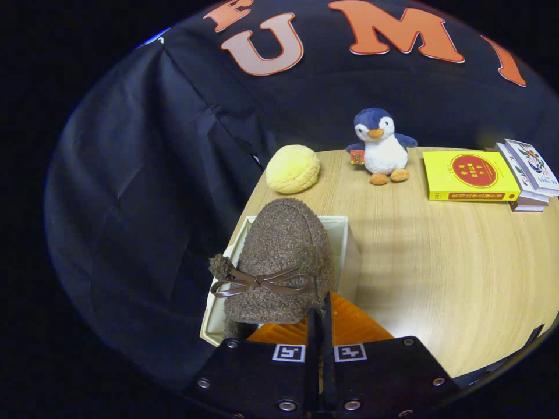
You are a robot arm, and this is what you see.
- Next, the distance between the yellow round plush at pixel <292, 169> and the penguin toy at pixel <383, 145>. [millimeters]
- Somewhere around 253 millimeters.
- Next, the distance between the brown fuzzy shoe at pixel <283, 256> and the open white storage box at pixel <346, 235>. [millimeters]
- Somewhere around 132 millimeters.
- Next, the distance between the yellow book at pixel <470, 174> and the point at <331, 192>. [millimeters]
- Somewhere around 406 millimeters.
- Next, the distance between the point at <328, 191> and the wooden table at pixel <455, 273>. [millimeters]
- Somewhere around 421 millimeters.
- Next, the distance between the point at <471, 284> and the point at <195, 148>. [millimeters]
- Somewhere around 1088 millimeters.
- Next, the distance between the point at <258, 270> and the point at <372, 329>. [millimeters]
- Somewhere around 92 millimeters.
